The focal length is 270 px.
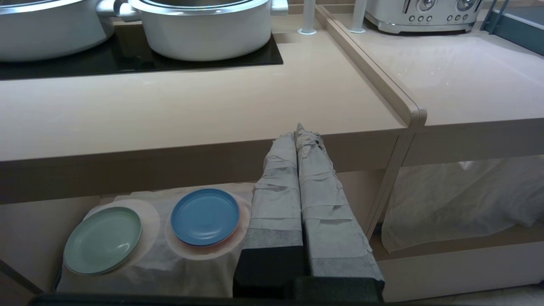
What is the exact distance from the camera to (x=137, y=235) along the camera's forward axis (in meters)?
0.728

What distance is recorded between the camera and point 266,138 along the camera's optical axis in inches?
16.17

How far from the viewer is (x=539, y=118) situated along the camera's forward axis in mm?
454

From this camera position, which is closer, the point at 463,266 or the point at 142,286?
the point at 142,286

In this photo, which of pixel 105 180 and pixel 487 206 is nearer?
pixel 105 180

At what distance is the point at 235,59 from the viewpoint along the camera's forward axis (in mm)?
631

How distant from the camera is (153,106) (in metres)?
0.478

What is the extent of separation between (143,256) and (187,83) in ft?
1.515

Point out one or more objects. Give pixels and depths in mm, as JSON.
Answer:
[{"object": "blue plate", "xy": [206, 216], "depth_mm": 780}, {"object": "mint-green plate", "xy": [103, 240], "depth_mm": 725}]

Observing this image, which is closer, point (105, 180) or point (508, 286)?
point (105, 180)

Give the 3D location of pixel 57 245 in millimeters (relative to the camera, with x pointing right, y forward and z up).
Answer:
(-565, 707, -237)

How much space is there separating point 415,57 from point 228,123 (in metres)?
0.501

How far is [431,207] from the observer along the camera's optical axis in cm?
77.6

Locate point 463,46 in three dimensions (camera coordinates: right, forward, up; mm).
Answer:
(501, 703, 287)

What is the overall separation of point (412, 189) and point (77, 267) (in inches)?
34.32

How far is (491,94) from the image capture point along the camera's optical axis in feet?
1.677

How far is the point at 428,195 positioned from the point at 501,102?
12.60 inches

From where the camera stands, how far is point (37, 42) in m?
0.586
